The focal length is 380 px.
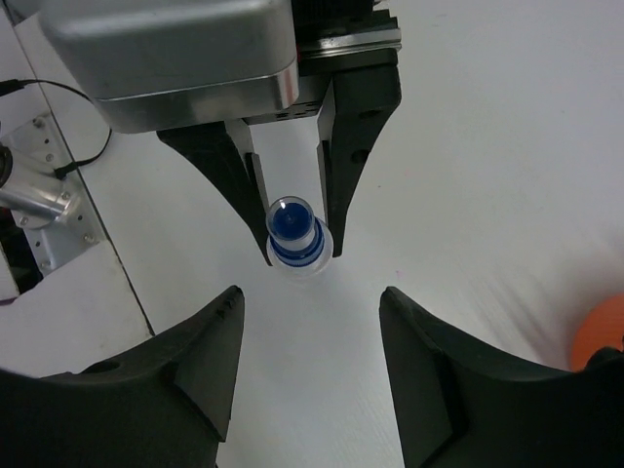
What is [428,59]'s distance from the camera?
0.447 meters

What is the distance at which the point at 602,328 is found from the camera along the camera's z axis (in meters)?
0.323

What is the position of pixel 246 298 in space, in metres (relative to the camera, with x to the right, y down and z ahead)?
(-0.077, 0.067, 0.416)

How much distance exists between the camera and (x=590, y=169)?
15.61 inches

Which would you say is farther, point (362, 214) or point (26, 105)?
point (26, 105)

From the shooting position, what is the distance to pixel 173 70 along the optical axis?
0.067 meters

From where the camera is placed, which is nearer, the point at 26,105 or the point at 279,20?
the point at 279,20

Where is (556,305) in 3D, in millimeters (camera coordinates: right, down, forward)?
(236, 68, 374)

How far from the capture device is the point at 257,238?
7.67 inches

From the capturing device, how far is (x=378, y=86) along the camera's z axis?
0.406 ft

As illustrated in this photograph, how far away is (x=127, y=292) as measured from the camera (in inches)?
17.12

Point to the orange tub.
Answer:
(602,341)

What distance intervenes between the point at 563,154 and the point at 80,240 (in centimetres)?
55.1

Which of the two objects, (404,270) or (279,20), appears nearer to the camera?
(279,20)

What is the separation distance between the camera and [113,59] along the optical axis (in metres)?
0.065

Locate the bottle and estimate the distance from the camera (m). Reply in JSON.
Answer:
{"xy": [292, 234], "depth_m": 0.136}

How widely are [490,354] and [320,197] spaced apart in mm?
354

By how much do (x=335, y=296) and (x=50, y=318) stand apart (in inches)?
13.09

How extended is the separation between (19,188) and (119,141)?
4.78 inches
